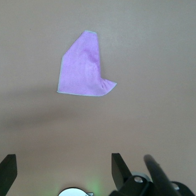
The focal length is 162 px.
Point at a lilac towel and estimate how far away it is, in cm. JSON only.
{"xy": [84, 67], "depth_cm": 59.2}
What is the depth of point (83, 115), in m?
0.640
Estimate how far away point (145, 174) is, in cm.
69.7
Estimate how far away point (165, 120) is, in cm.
64.5
